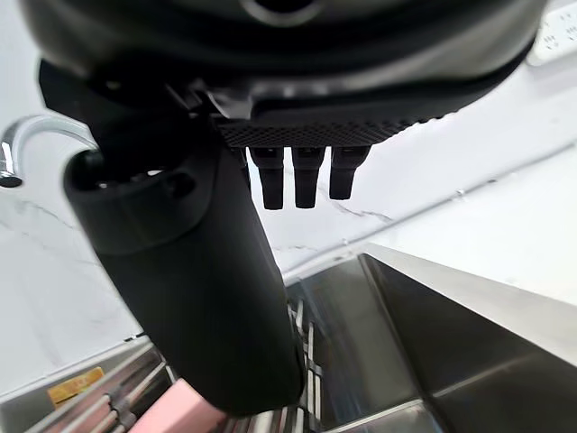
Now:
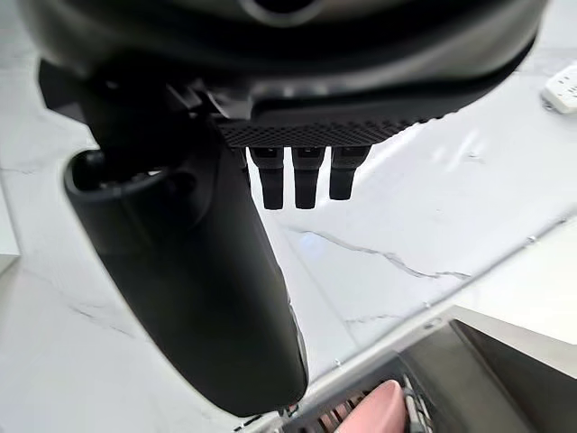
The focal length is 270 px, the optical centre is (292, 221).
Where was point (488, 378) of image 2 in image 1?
[380, 312]
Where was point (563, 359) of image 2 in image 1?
[458, 288]
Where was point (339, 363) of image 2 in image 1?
hidden
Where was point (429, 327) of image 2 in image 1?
[338, 259]
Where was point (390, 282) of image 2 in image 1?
[315, 215]
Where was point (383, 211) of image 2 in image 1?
hidden
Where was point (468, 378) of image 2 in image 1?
[361, 310]
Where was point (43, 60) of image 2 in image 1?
on the gripper
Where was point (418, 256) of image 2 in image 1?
hidden
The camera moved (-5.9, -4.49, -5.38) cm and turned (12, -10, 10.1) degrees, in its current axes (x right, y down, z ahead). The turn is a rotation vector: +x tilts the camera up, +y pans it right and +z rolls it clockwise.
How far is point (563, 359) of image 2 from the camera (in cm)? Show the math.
In image 1: (458, 288)
Lens distortion: too large to triangulate
Estimated depth ≈ 17.2 cm
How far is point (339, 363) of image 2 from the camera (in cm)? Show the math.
In image 1: hidden, so can't triangulate
Estimated depth ≈ 54.4 cm
